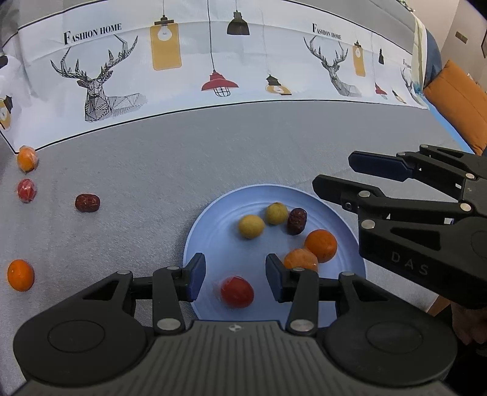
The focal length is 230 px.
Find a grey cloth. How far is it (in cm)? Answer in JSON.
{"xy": [213, 158], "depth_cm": 31.9}
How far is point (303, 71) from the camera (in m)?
0.512
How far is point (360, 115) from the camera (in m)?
0.494
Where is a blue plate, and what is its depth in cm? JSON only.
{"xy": [195, 244], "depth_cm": 22.0}
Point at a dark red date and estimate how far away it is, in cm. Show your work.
Pixel: (297, 221)
Edges: (293, 235), (299, 207)
Span in the image = sqrt((299 - 293)^2 + (235 - 207)^2) = 29 px
True span: about 3.4 cm
Distance = focal length * true span / span in the image = 230 * 3.4 / 29 = 27.0 cm
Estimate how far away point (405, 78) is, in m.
0.725
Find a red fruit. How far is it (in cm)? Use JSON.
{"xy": [236, 291], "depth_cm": 19.0}
